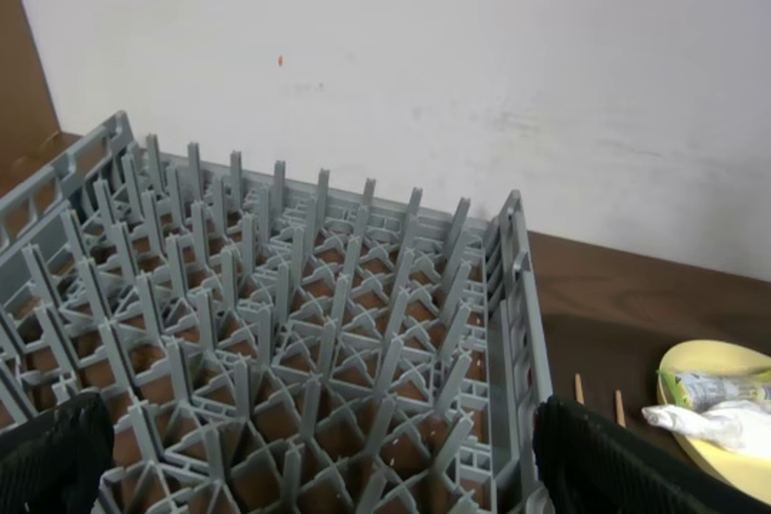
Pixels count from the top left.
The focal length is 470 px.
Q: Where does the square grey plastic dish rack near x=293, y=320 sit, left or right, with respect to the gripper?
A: Left.
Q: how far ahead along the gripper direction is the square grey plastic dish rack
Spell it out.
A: Thirty-one centimetres.
